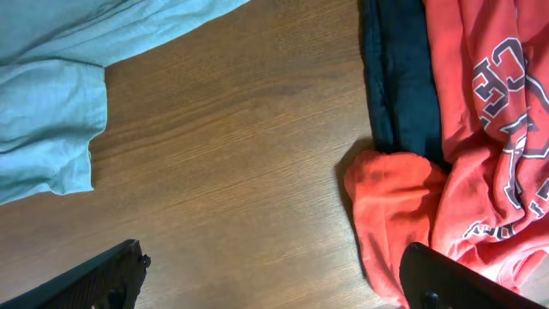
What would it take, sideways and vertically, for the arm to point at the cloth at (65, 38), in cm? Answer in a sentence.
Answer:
Relative to where the gripper currently aims, the cloth at (65, 38) lies 20.8 centimetres left and 6.2 centimetres up.
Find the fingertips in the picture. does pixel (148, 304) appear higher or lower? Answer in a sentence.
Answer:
In the picture, pixel (148, 304) appears lower than the fingertips.
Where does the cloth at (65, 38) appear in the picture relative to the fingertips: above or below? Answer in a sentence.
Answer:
The cloth at (65, 38) appears above the fingertips in the picture.
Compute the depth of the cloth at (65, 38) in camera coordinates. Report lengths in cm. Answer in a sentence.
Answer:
The distance from the camera to the cloth at (65, 38) is 27.5 centimetres.
